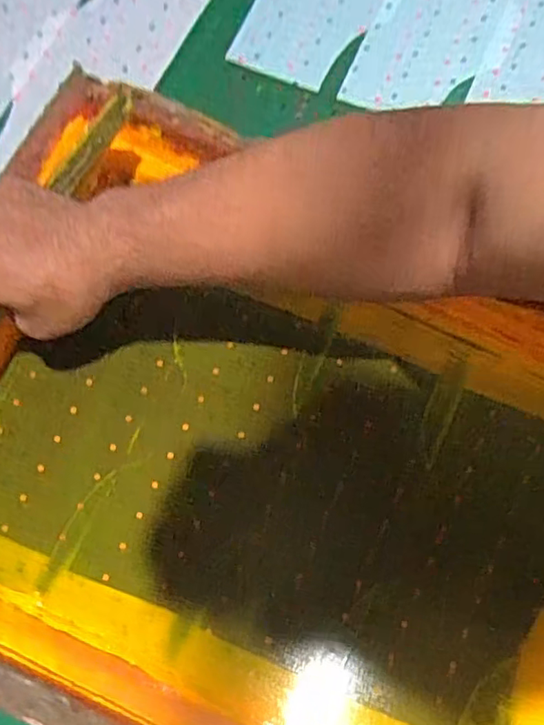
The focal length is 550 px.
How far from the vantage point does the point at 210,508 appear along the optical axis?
453 millimetres

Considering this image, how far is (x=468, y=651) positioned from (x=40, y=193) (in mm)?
456

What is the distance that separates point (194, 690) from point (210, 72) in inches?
23.68

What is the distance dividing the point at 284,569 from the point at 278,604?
0.095 feet

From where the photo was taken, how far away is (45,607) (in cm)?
41.0

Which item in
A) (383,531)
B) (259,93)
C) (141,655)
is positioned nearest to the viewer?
(141,655)

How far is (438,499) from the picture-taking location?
0.46 m

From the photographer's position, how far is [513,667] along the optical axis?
381mm

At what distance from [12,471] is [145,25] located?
1.610 feet

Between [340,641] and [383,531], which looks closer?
[340,641]

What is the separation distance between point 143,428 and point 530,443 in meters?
0.34

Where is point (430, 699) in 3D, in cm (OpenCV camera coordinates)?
(12.6, 26.7, 36.8)

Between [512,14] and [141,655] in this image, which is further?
[512,14]

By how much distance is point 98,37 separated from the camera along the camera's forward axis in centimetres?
70.9

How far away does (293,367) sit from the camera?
1.674 ft

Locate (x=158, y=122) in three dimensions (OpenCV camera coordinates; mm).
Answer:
(-100, -187, 594)

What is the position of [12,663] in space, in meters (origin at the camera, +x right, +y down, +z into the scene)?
(-0.195, 0.225, 0.363)

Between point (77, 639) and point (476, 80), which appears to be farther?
point (476, 80)

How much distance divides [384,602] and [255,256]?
271 mm

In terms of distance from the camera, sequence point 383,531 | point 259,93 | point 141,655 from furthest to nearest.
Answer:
1. point 259,93
2. point 383,531
3. point 141,655

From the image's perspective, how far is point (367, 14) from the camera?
2.430 feet

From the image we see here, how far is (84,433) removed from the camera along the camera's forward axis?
1.609ft

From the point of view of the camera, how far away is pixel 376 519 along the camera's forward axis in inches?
17.70
